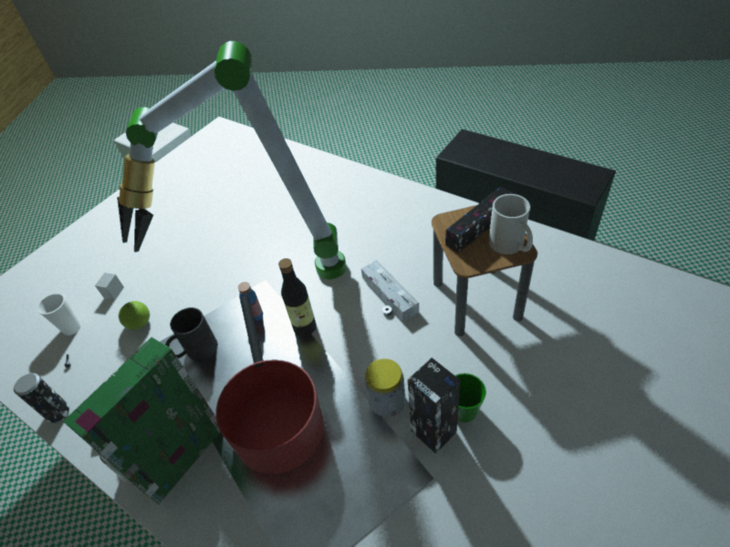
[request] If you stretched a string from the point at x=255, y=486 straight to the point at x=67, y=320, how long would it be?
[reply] Around 66.5cm, point to point.
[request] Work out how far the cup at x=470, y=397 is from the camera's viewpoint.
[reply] I'd say 113.3cm.
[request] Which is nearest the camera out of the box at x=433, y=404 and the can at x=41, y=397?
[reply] The box is nearer.
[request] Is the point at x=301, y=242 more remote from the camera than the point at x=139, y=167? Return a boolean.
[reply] True
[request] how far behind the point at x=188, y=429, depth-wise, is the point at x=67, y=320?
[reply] The point at x=67, y=320 is 28.7cm farther back.
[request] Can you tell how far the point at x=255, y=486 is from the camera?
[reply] I'd say 106.5cm.
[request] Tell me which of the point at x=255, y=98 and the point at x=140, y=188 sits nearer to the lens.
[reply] The point at x=255, y=98 is closest.
